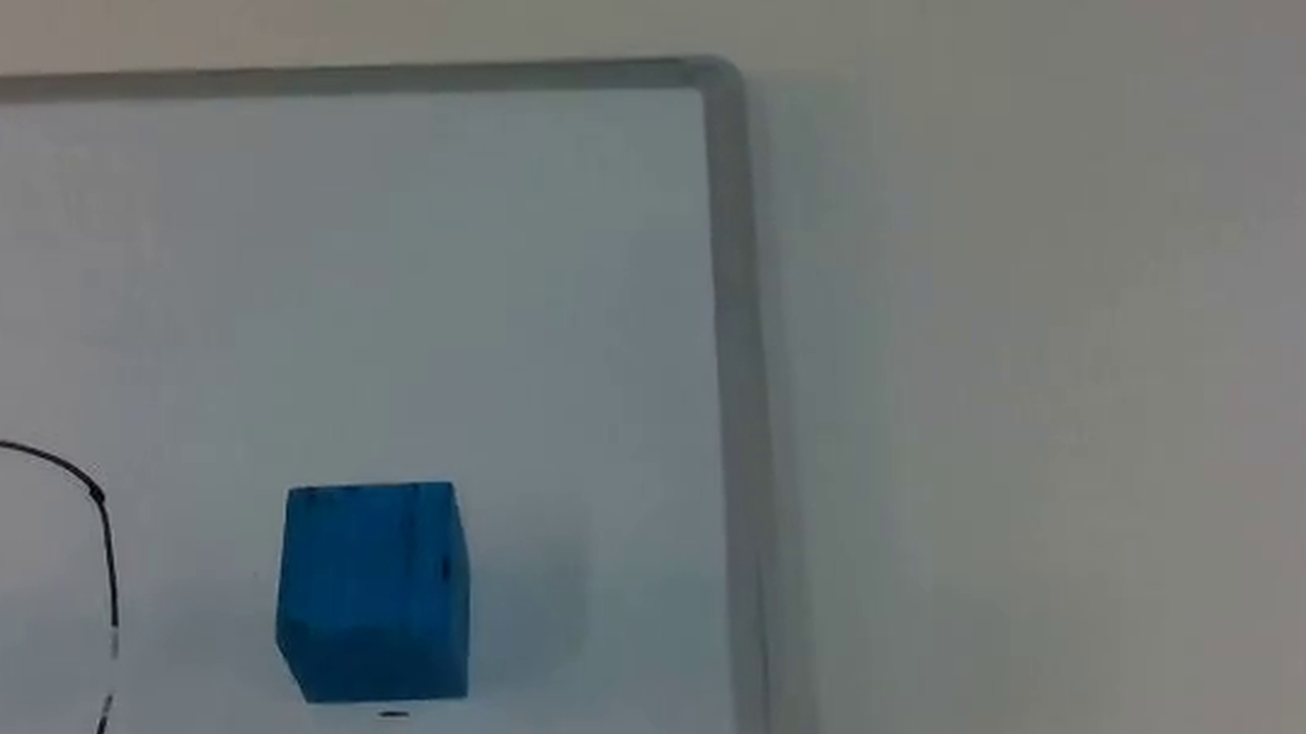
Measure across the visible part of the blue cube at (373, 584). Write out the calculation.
Physical size ~ 6.6 cm
Opposite edges: (373, 485), (373, 701)
Apparent size = 701 - 485 = 216 px
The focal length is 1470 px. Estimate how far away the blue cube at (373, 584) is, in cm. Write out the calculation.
Depth = focal length * physical size / apparent size = 1470 * 6.6 / 216 = 44.9 cm
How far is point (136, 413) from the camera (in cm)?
50.7
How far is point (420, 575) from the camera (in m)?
0.408
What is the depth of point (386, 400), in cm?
50.3
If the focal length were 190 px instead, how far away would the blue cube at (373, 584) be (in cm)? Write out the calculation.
Depth = focal length * physical size / apparent size = 190 * 6.6 / 216 = 5.8 cm
